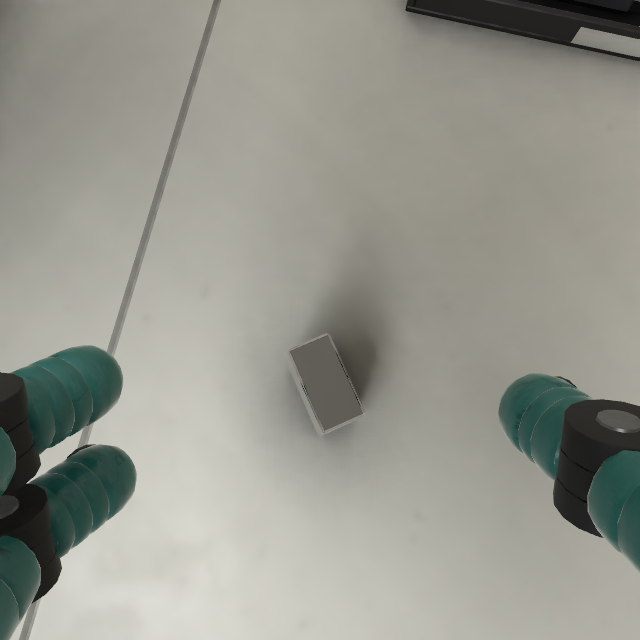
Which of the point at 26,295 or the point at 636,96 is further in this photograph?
the point at 636,96

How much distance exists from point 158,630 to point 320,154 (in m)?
0.23

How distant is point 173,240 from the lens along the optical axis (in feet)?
0.94

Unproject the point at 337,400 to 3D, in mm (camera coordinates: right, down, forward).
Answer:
(7, 31, 223)

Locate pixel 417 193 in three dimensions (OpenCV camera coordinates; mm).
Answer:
(49, -64, 296)

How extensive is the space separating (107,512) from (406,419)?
0.17m

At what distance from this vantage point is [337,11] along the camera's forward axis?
1.042 feet

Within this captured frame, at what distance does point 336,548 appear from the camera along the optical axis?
25.9 centimetres

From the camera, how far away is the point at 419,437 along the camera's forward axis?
0.886ft

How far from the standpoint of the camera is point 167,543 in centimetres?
25.7

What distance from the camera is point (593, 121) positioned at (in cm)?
30.9

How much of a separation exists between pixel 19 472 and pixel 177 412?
0.566 feet

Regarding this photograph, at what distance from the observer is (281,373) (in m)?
0.27

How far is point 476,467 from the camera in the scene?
268 millimetres

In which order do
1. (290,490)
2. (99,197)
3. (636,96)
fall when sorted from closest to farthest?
(290,490)
(99,197)
(636,96)

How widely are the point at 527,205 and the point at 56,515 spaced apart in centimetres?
26.1

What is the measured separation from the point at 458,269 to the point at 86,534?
218 millimetres

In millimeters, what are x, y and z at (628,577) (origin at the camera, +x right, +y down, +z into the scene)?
(137, 114, 260)

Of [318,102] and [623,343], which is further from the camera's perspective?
[318,102]

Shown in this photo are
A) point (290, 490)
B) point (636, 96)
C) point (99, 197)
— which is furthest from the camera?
point (636, 96)

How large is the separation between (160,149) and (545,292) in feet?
0.67

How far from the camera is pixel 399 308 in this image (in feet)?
0.93

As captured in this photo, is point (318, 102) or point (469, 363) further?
point (318, 102)
